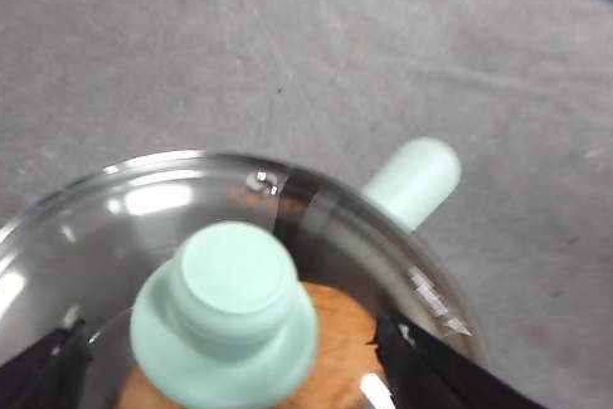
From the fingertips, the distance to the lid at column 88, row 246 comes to 9.8 centimetres.
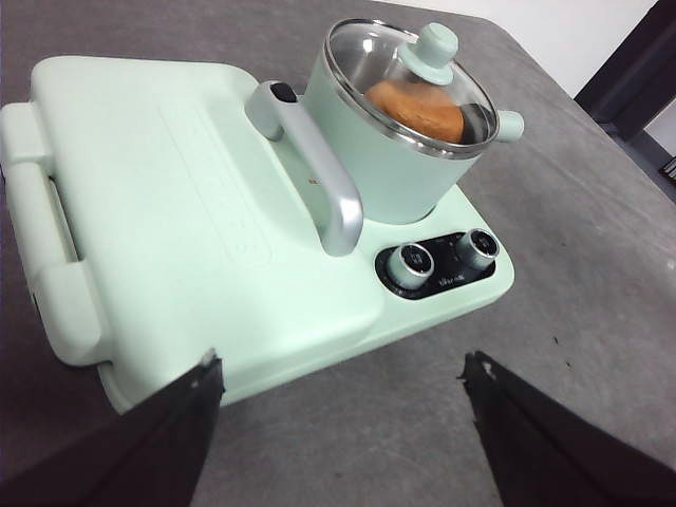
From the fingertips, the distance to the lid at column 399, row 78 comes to 32.7 centimetres.
